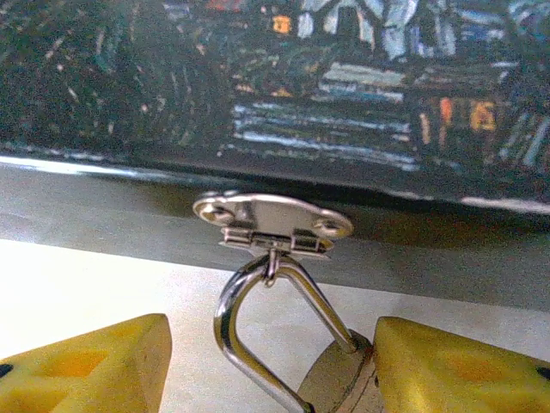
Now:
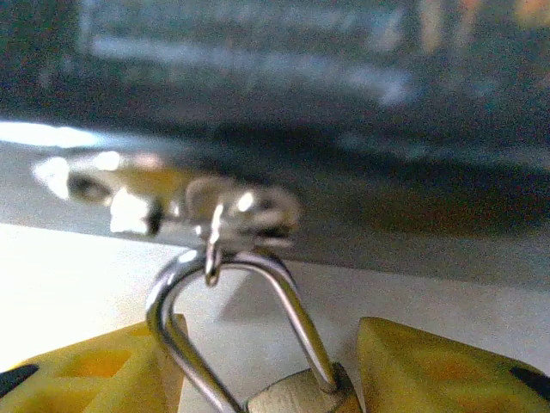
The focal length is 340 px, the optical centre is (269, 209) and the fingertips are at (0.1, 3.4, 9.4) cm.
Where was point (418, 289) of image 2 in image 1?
[430, 305]
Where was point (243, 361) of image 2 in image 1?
[285, 358]
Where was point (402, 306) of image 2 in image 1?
[416, 317]
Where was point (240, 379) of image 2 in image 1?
[287, 373]
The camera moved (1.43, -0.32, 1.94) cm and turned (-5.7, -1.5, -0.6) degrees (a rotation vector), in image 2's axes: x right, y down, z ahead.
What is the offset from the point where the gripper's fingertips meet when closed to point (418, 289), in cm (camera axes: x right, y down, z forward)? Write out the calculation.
Match in image 1: (430, 305)
Lens distortion: small
Corrected for the turn = (430, 305) rotated by (5.7, 1.5, 0.6) degrees = (436, 272)
Parallax in x = 436 - 418 = 18 px
Pixels from centre = 436 - 269 = 167 px
Depth = (focal length * move right - pixels from centre * move ahead) / parallax = (340 * 1.43 - 167 * 1.94) / 18 = (486.2 - 323.98) / 18 = 162.22 / 18 = 9.0 cm
Right of the camera = (x - centre x) * depth / focal length = (418 - 269) * 9.0 / 340 = 3.9 cm
Down from the camera = (y - centre y) * depth / focal length = (289 - 209) * 9.0 / 340 = 2.1 cm
From the fingertips = (right, down, depth) - fingertips = (3.9, 2.1, 9.0) - (0.1, 3.4, 9.4) = (3.8, -1.3, -0.4) cm
Would the fingertips close on that exact spot? maybe
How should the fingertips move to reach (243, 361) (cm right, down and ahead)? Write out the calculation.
Match in image 1: (285, 358)
Lens distortion: small
Corrected for the turn = (285, 358) rotated by (5.7, 1.5, 0.6) degrees = (292, 320)
Parallax in x = 292 - 243 = 49 px
Pixels from centre = 292 - 269 = 23 px
Depth = (focal length * move right - pixels from centre * move ahead) / parallax = (340 * 1.43 - 23 * 1.94) / 49 = (486.2 - 44.62) / 49 = 441.58 / 49 = 9.0 cm
Right of the camera = (x - centre x) * depth / focal length = (243 - 269) * 9.0 / 340 = -0.7 cm
Down from the camera = (y - centre y) * depth / focal length = (361 - 209) * 9.0 / 340 = 4.0 cm
From the fingertips = (right, down, depth) - fingertips = (-0.7, 4.0, 9.0) - (0.1, 3.4, 9.4) = (-0.8, 0.6, -0.4) cm
Would the fingertips close on that exact spot? yes
